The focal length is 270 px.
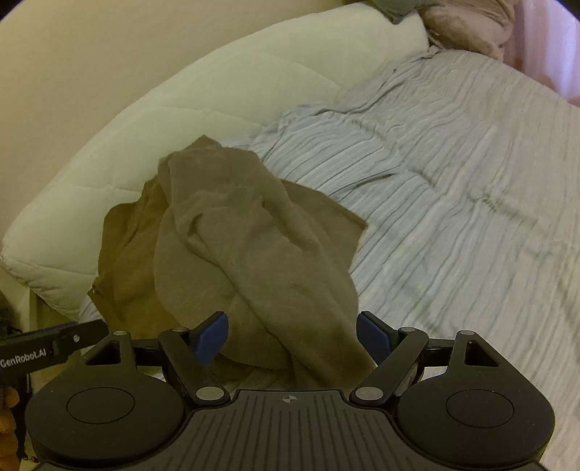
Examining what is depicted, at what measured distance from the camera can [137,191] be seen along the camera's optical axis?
1.442 feet

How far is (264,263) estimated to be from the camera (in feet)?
0.81

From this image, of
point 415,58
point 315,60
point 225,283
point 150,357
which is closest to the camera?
point 150,357

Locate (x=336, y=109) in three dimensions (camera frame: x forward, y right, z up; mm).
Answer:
(525, 109, 315)

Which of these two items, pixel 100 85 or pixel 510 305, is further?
pixel 100 85

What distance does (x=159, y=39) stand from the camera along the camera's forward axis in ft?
1.39

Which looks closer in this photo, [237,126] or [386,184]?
[386,184]

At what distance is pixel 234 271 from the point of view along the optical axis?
0.786 ft

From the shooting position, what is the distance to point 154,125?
0.43 m

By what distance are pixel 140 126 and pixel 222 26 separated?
1.198 ft

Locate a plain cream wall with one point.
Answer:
(72,72)

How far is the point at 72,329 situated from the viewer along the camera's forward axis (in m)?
0.16

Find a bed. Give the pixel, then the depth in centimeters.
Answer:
[452, 188], 36.3 centimeters

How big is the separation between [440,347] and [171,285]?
247 mm

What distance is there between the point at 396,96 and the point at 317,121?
0.771 ft

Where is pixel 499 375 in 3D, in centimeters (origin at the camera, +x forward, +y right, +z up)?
(5.3, 6.1, -3.5)

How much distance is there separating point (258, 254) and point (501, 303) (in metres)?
0.32

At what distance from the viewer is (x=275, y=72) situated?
1.620 ft

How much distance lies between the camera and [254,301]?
0.23 m
